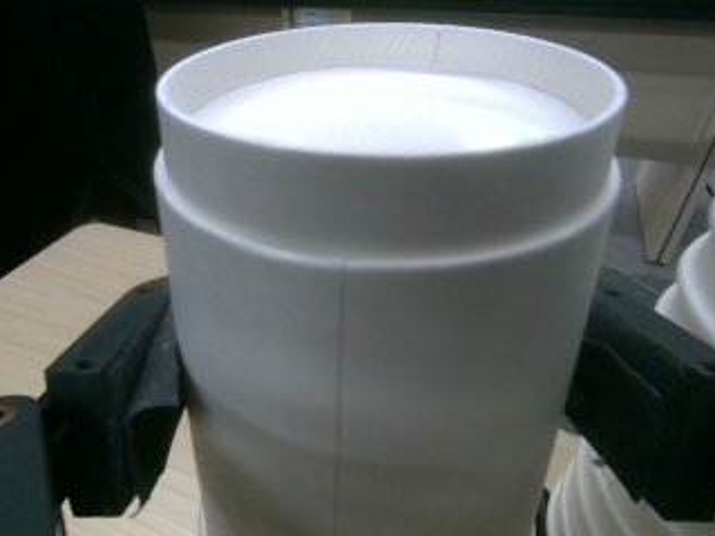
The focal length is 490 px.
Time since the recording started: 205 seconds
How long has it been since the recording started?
205 seconds
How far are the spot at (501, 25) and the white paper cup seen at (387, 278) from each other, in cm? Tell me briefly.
I'd say 148.3 centimetres.
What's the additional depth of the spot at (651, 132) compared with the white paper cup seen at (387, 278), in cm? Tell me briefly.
It's 132.1 centimetres farther away.
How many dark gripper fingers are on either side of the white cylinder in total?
There are two dark gripper fingers.
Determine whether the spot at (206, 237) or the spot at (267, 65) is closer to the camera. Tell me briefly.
The spot at (206, 237) is nearer.
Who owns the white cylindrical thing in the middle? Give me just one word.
Unknown
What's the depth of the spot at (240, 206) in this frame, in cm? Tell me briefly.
5.0 centimetres.
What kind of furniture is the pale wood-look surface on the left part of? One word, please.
Table
